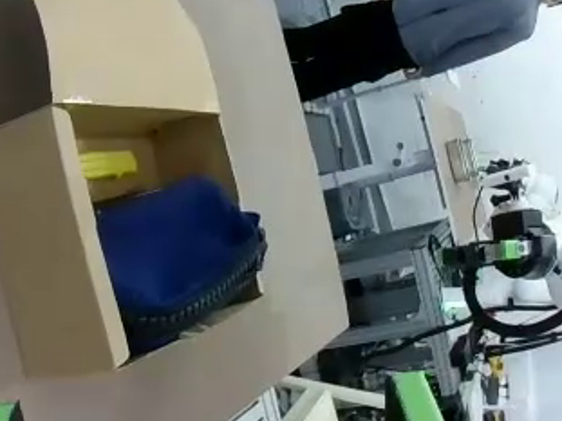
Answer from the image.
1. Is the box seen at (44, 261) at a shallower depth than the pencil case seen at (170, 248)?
yes
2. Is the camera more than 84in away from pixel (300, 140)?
no
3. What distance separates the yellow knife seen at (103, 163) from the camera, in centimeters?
56.8cm
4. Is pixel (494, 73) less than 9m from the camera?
yes
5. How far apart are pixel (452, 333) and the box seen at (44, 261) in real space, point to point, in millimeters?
2256mm
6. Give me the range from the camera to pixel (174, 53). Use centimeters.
57.1cm
